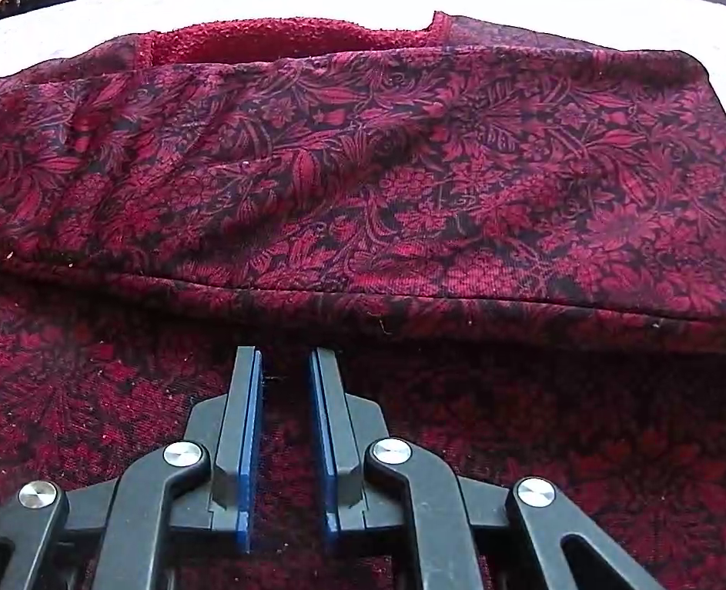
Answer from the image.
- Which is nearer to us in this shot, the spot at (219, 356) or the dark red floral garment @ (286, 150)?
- The spot at (219, 356).
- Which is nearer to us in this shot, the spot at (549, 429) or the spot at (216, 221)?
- The spot at (549, 429).
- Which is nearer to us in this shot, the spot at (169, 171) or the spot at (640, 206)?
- The spot at (640, 206).
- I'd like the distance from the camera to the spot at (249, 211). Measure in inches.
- Approx. 5.7 inches.
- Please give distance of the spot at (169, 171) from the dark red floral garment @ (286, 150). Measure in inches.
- Approx. 1.7 inches.
